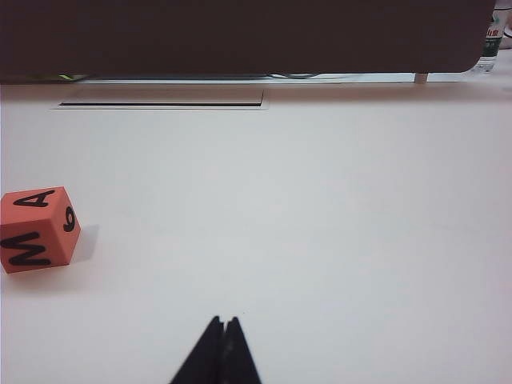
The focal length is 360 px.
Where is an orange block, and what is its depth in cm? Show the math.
Location: (40, 229)
Edge pixels: (34, 190), (43, 268)
Apparent span = √((43 − 34)² + (268 − 190)²) = 79 px
True span ≈ 6.8 cm
Distance = focal length × true span ÷ apparent span = 360 × 6.8 ÷ 79 = 31.0 cm
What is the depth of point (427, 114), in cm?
56.7
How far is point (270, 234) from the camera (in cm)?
33.6
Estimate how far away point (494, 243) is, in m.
0.314
